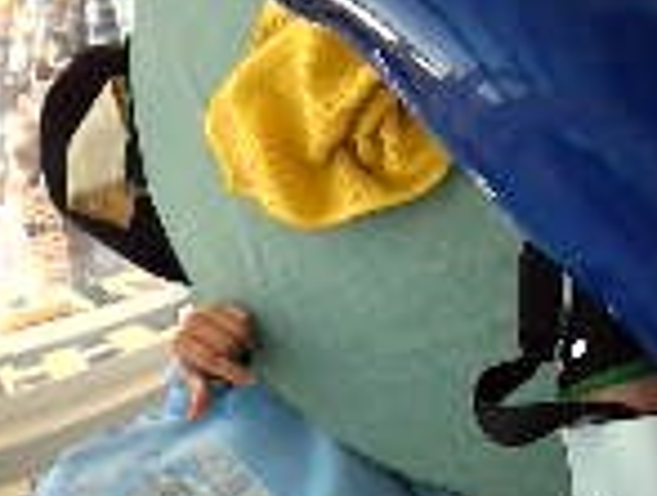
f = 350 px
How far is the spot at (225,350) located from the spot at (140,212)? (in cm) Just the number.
51.2

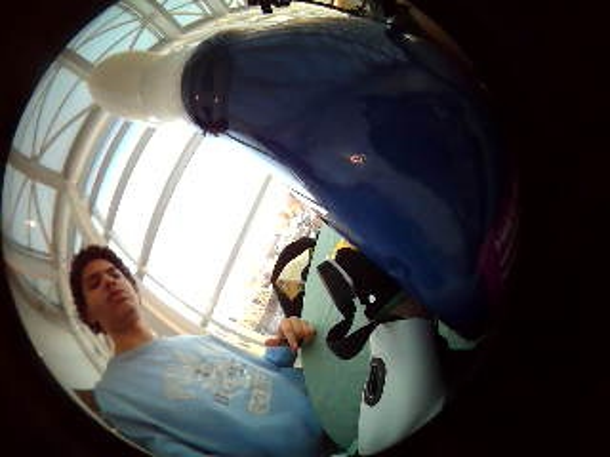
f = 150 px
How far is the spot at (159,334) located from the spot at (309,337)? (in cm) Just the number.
158.9

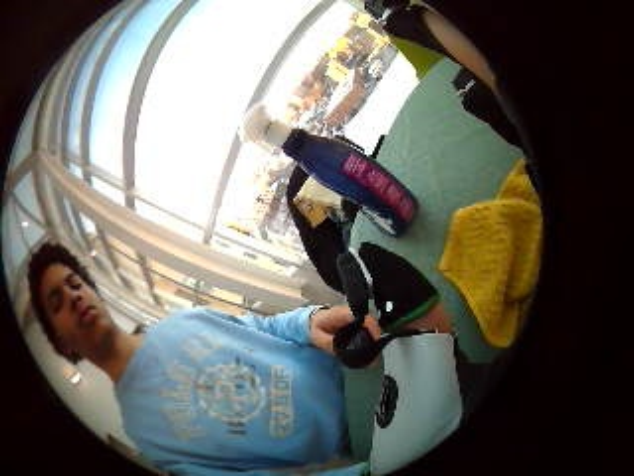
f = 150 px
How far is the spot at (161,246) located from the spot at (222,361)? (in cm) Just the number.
132.4

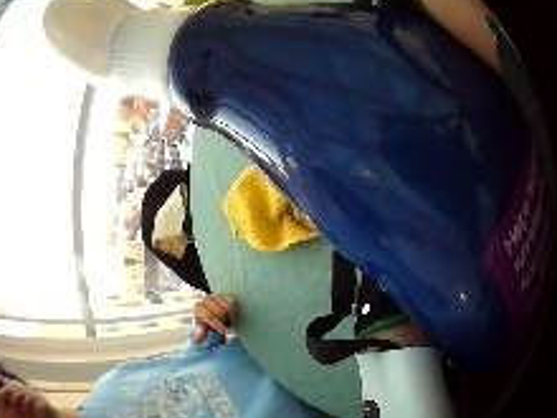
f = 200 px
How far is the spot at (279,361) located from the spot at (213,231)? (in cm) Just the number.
32.9

